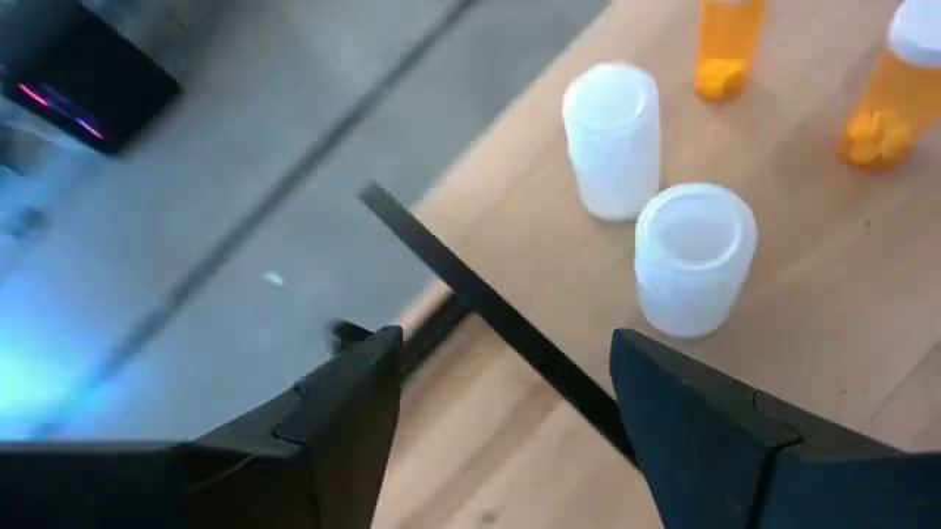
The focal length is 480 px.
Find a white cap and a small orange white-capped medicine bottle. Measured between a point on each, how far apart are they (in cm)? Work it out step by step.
White cap: pixel (909, 49), depth ~ 13.7 cm
Small orange white-capped medicine bottle: pixel (724, 75), depth ~ 19.8 cm
Gap in the image plane ~ 2.7 cm
Depth gap = 19.8 - 13.7 = 6.1 cm
Straight-line distance = sqrt(gap in the image plane**2 + depth gap**2) = sqrt(2.7**2 + 6.1**2) = 6.7 cm
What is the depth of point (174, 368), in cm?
148.1
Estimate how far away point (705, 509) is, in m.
0.07
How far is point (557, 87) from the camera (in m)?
0.25
